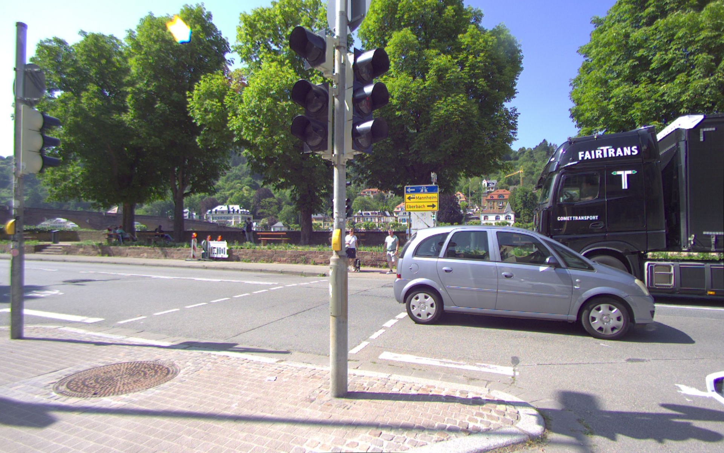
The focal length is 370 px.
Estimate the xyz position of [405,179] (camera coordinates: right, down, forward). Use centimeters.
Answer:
(250, -290, 2253)

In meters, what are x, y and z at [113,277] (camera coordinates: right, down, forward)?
(-8.09, 1.49, 11.95)

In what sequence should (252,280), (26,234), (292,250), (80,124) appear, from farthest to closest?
(26,234) → (80,124) → (292,250) → (252,280)

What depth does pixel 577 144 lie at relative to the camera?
9066 mm

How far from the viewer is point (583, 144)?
9035 millimetres

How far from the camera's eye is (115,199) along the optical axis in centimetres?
2920

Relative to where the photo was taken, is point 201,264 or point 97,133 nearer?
point 201,264

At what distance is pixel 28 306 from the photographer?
731 cm

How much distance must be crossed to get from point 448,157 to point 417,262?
1823 cm

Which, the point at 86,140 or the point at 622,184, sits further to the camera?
the point at 86,140

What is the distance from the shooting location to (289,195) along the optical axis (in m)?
24.5

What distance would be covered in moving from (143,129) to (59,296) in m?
19.0

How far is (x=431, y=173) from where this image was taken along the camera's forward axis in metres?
23.6

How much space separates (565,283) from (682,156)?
547 cm

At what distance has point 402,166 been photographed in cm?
2223

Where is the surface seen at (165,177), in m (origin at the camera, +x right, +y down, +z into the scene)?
(-17.62, -4.34, 32.83)

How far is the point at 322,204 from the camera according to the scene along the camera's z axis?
25548 millimetres

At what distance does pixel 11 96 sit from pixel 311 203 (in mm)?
19622

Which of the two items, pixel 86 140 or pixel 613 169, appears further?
pixel 86 140

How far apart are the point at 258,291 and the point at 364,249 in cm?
379

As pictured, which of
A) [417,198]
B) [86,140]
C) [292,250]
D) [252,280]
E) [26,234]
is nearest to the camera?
[252,280]

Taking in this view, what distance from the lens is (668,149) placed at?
8.65 metres

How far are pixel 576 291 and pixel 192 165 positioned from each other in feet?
92.4
